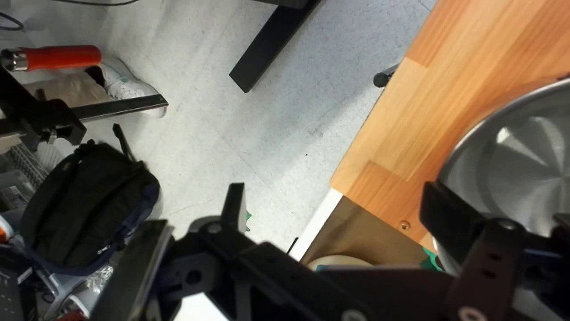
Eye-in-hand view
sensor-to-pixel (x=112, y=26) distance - 1126 mm
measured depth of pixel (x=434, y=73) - 209 mm
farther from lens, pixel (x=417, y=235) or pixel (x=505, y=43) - pixel (x=417, y=235)
